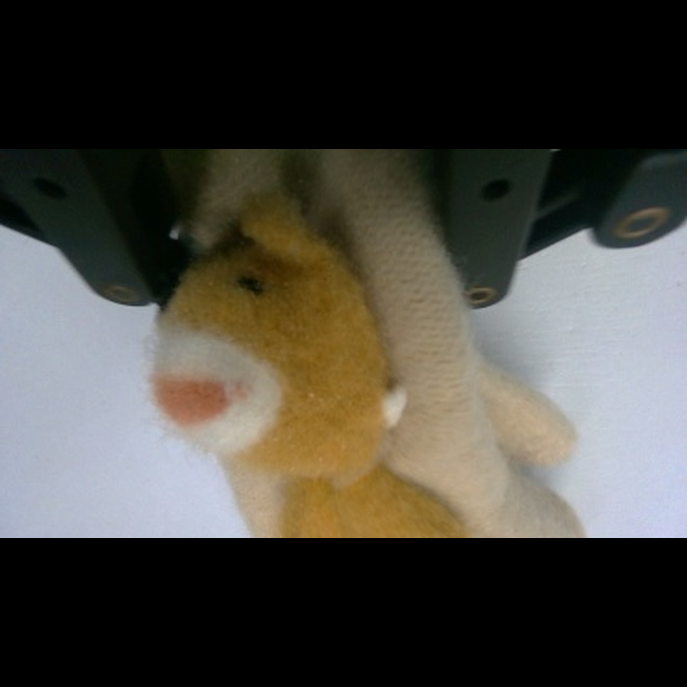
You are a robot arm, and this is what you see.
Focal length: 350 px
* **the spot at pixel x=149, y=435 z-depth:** 123 mm
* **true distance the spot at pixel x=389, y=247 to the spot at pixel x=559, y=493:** 116 mm
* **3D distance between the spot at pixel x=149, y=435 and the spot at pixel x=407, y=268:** 110 mm
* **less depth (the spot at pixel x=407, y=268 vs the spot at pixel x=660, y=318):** The spot at pixel x=407, y=268
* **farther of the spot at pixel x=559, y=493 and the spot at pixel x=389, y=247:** The spot at pixel x=559, y=493
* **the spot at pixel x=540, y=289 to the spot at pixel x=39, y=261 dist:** 159 mm
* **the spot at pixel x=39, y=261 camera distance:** 112 mm
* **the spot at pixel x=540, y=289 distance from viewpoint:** 109 mm
